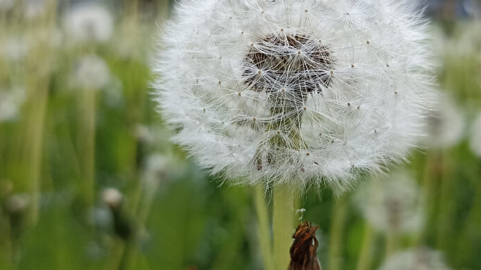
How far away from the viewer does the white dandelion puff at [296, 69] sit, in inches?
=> 6.5
